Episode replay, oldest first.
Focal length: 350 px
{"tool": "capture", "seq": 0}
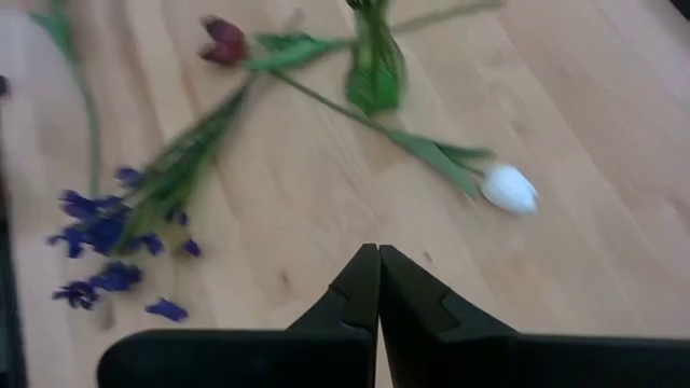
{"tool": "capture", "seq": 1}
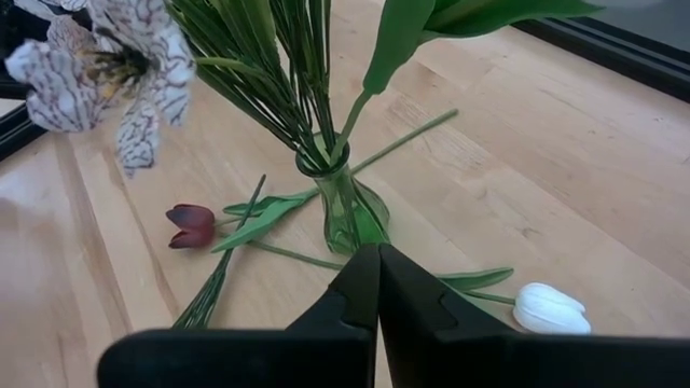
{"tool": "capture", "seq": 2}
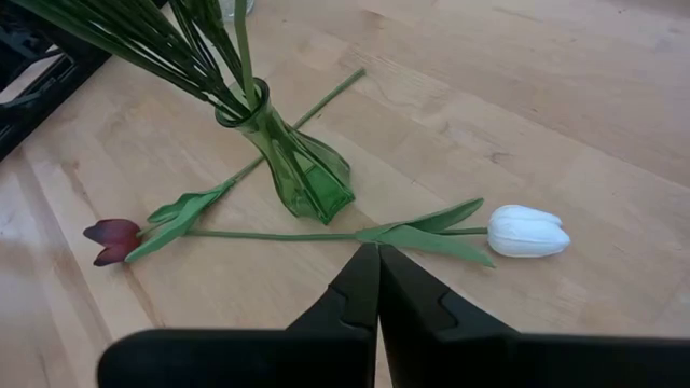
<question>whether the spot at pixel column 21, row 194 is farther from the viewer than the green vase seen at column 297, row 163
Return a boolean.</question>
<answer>True</answer>
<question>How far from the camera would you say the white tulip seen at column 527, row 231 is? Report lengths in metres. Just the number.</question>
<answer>0.216</answer>
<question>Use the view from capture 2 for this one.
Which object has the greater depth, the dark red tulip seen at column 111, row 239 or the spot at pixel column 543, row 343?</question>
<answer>dark red tulip seen at column 111, row 239</answer>
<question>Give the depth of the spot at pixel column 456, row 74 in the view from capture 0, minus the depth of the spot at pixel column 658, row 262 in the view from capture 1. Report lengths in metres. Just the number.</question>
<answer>0.093</answer>
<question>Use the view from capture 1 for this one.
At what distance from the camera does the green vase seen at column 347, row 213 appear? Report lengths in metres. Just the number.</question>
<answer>0.271</answer>
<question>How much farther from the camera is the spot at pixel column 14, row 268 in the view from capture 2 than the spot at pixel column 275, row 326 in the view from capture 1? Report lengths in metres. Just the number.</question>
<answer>0.101</answer>
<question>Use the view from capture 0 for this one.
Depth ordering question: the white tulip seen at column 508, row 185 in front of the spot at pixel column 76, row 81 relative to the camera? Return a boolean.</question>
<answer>True</answer>
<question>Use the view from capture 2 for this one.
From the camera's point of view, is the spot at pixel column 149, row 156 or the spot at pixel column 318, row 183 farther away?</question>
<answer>spot at pixel column 149, row 156</answer>
